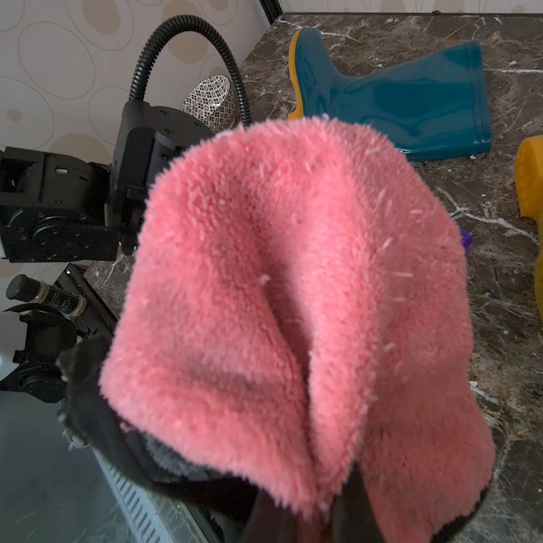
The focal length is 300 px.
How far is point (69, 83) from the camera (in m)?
0.54
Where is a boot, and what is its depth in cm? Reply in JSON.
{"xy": [424, 102], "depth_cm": 41.6}
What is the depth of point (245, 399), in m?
0.07
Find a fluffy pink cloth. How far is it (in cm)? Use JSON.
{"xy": [288, 360], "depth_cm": 7.1}
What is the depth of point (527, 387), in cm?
28.3
